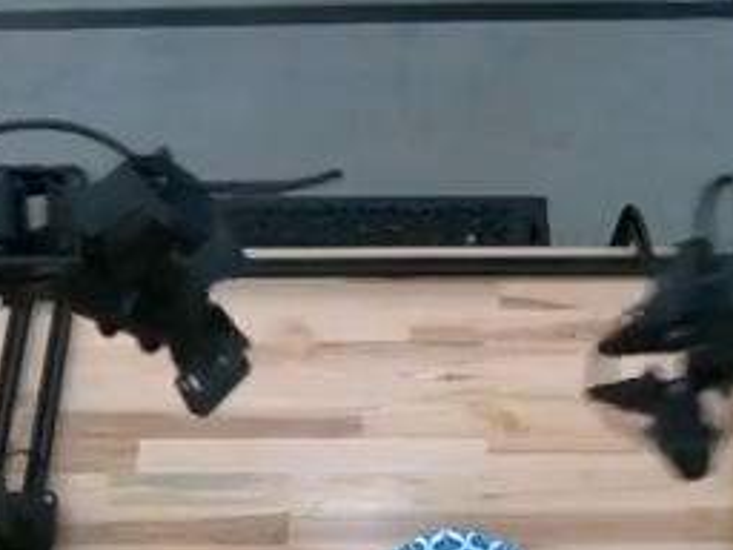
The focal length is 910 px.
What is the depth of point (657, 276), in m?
0.630
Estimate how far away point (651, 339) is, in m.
0.718
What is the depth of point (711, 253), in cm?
69.0
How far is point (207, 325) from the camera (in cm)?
68.0
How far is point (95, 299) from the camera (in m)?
0.620
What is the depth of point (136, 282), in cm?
63.7
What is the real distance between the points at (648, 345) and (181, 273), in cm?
36.4
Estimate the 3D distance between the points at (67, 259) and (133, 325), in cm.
10.4
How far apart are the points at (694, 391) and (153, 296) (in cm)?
39.1
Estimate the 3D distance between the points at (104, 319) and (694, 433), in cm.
41.6
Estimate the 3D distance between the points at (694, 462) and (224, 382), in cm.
33.1
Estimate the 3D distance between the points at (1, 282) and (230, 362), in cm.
15.9
